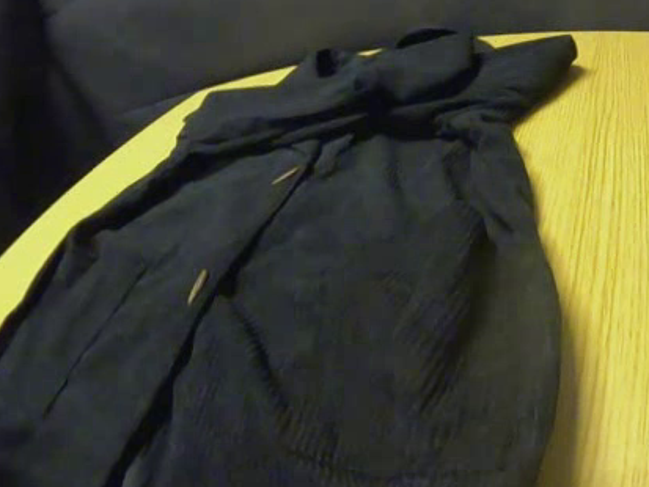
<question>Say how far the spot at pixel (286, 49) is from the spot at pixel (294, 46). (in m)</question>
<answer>Around 0.016 m</answer>
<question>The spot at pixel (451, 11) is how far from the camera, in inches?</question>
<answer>Around 26.0 in</answer>
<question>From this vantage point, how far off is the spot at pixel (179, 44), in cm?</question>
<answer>Around 88.7 cm</answer>
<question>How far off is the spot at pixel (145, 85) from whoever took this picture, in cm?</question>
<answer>Around 99.5 cm</answer>
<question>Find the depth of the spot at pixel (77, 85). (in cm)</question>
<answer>Around 108.0 cm</answer>
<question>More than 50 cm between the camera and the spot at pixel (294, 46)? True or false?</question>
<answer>True</answer>
